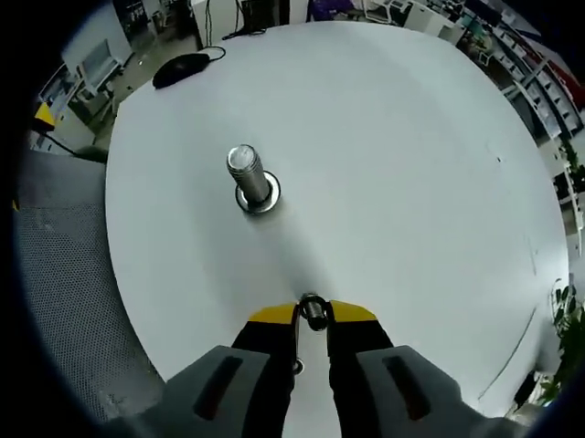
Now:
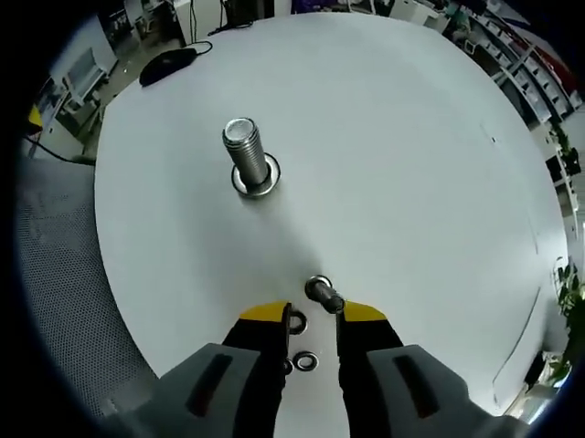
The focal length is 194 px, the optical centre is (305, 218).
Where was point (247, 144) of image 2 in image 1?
[248, 172]
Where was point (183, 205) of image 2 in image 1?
[190, 215]
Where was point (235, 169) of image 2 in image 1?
[238, 187]
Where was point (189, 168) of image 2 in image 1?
[197, 179]
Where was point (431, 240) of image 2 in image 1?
[427, 260]
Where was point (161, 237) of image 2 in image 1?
[169, 244]
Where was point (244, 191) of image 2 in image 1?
[246, 208]
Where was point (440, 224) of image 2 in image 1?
[437, 245]
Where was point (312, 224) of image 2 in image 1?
[310, 242]
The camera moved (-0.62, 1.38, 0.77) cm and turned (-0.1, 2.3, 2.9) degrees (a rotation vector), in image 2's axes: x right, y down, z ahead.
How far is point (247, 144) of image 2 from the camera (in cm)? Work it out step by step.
Same point in image 1: (248, 172)
Lens distortion: too large to triangulate
Estimated depth ≈ 8.8 cm
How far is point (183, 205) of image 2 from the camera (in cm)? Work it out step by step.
Same point in image 1: (190, 215)
Lens distortion: too large to triangulate
Estimated depth ≈ 14.1 cm
